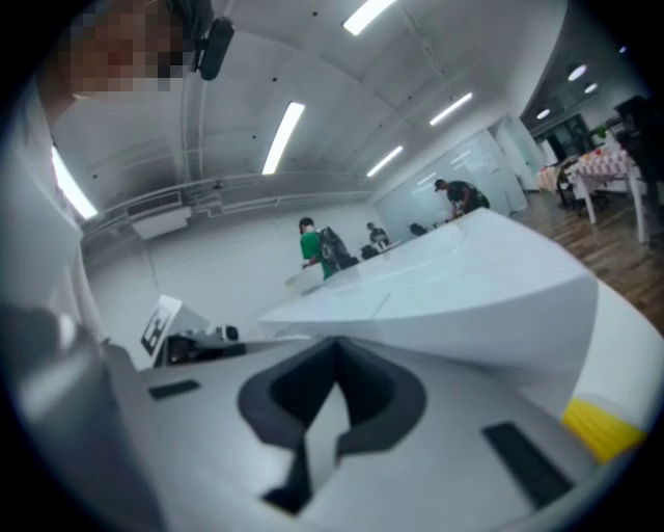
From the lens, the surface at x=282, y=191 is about 3.53 metres away.
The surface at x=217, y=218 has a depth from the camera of 2.71 metres.
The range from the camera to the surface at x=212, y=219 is 2.64 metres.
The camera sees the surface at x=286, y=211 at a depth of 3.68 metres.
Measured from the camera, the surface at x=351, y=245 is 4.46 metres away.
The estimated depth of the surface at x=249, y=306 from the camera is 2.61 metres.
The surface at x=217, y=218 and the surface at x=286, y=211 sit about 1.60 metres from each other.
